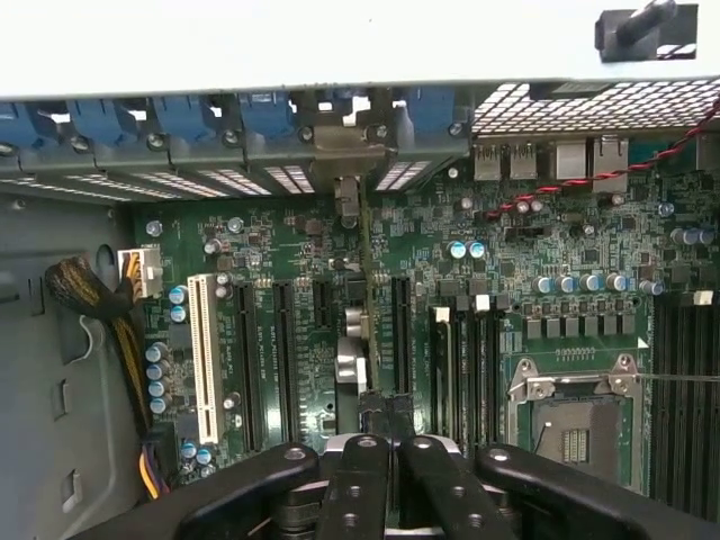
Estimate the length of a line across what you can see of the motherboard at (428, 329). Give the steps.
True span ~ 27.5 cm
Edges: (146, 337), (655, 323)
Span in pixels = sqrt((655 - 146)**2 + (337 - 323)**2) = 509 px
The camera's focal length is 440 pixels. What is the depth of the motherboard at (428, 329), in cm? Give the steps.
Depth = focal length * true span / span in pixels = 440 * 27.5 / 509 = 23.8 cm
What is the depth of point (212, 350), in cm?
22.2
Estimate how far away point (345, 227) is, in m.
0.230
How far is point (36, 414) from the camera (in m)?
0.160
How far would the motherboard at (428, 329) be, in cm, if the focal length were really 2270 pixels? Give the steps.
Depth = focal length * true span / span in pixels = 2270 * 27.5 / 509 = 122.6 cm
